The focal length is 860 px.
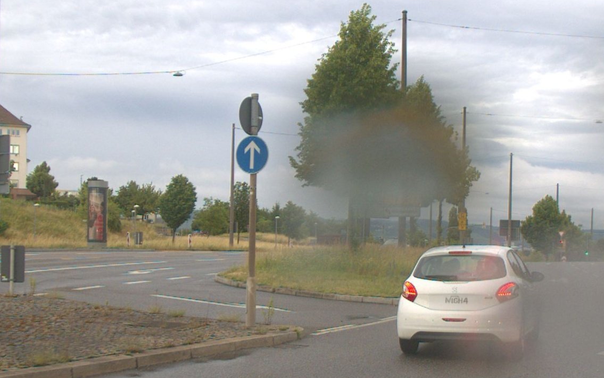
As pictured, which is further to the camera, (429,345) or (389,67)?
(389,67)

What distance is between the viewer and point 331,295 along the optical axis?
74.5 ft

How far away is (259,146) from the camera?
14009 millimetres

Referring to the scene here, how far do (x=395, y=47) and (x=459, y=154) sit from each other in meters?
25.7

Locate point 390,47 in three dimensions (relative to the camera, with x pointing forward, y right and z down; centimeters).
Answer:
(3619, 368, -560)

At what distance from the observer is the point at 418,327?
1091cm

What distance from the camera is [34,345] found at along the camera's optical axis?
1077 centimetres

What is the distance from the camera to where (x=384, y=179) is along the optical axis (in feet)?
114

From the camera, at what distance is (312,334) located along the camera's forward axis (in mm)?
14291

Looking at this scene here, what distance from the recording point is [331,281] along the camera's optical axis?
84.0 ft

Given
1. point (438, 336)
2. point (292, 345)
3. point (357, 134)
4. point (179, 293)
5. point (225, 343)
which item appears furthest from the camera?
point (357, 134)

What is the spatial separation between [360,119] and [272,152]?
20.4m

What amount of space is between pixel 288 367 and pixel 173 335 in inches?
95.3

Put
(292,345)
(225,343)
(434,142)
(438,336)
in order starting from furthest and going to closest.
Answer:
(434,142), (292,345), (225,343), (438,336)

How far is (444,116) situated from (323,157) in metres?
16.3

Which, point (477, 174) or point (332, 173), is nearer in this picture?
point (332, 173)

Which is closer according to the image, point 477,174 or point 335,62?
point 335,62

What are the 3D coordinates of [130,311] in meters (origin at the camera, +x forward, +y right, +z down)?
(16.23, -3.26, 2.20)

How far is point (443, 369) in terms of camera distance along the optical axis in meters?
10.6

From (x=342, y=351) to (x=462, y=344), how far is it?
74.0 inches

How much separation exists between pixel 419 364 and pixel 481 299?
1115 mm

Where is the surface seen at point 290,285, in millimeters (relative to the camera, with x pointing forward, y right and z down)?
(24656, -315, 2642)

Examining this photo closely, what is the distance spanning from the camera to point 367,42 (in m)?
35.7
